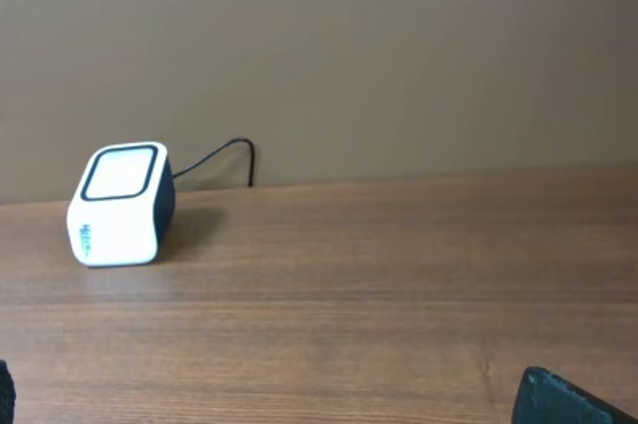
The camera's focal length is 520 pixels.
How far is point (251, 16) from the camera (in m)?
0.56
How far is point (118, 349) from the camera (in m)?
0.40
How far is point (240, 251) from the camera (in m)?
0.51
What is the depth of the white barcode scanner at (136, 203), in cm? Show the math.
Real span ≈ 10.3 cm
Edges: (69, 203), (174, 203)
Span in pixels = 174 - 69 = 105 px
Distance from the camera = focal length · real span / span in pixels = 520 · 10.3 / 105 = 51.0 cm
